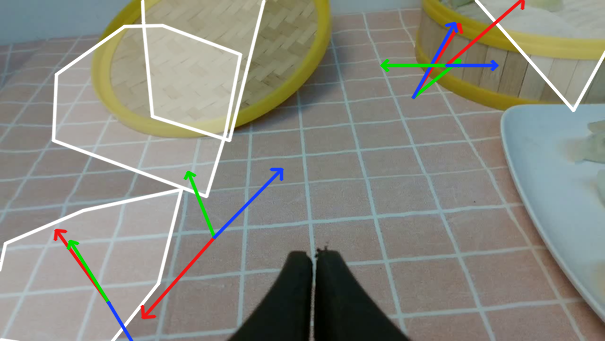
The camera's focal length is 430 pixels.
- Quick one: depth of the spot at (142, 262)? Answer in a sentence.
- Seen from the camera, the spot at (142, 262) lies at a depth of 11.5 inches.
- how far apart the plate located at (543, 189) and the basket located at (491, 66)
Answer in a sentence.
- Measured point to point, the plate located at (543, 189) and the basket located at (491, 66) are 5.0 inches apart.
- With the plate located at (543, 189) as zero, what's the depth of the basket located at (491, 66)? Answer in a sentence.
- How much farther the basket located at (491, 66) is than the plate located at (543, 189) from the camera: 2.6 inches.
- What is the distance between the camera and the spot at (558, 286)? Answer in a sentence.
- The spot at (558, 286) is at a depth of 10.3 inches.
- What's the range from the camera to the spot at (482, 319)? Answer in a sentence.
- The z-distance from the camera to the spot at (482, 319) is 9.8 inches.
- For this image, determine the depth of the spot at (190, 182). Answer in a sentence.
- From the lens, the spot at (190, 182) is about 13.8 inches away.
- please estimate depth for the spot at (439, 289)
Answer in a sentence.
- Looking through the camera, the spot at (439, 289) is about 10.4 inches away.
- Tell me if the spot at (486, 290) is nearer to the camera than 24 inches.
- yes
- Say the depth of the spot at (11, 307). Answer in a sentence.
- The z-distance from the camera to the spot at (11, 307) is 10.7 inches.
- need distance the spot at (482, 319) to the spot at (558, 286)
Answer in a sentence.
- The straight-line distance between the spot at (482, 319) and the spot at (558, 286) is 2.2 inches.
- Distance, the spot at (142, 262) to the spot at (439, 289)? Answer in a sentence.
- A string stretched from the spot at (142, 262) to the spot at (439, 289) would measure 7.7 inches.
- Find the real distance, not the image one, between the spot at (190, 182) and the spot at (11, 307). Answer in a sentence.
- The Euclidean distance from the spot at (190, 182) to the spot at (11, 307) measures 5.7 inches.
